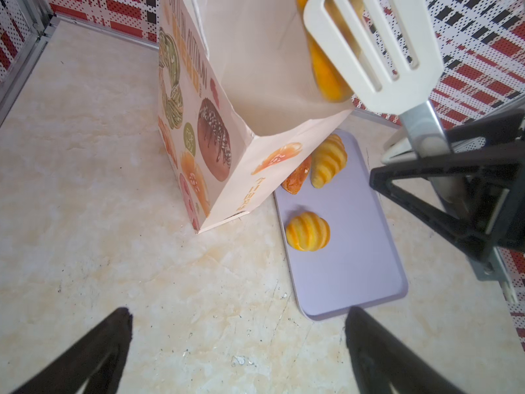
The horizontal offset in the image from the tool tip to the lilac tray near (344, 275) is 21cm right.
In the wrist camera view, aligning the jaws with the cream paper bag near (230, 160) takes a move of 0cm left and 3cm up.
Along the tool axis, the cream paper bag sits beyond the tool tip by 12cm.
